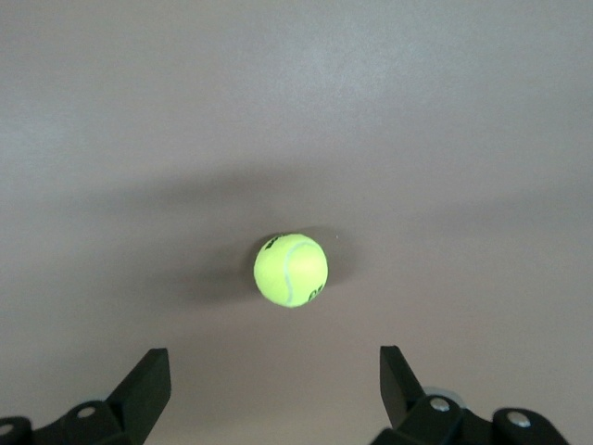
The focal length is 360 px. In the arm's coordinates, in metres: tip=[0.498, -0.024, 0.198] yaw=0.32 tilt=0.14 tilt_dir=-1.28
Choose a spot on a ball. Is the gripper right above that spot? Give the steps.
Ball: pixel (292, 271)
Where the gripper would land: (286, 235)
Error right in the image ≈ 0.005 m
Error up in the image ≈ -0.025 m
Image right, in the arm's axes = (cos(yaw), sin(yaw)) = (cos(0.32), sin(0.32)) = (0.949, 0.315)
Image up, in the arm's axes = (-sin(yaw), cos(yaw)) = (-0.315, 0.949)
Move = error right · image right + error up · image up = 0.005 · (0.949, 0.315) + (-0.025) · (-0.315, 0.949) = (0.013, -0.022) m
Target = tip + move = (0.498, -0.024) + (0.013, -0.022) = (0.511, -0.046) m
Length of the move = √(0.013² + (-0.022)²) = 0.026 m
Lined up (within 0.02 m)? 0.026 ≥ 0.02, so no
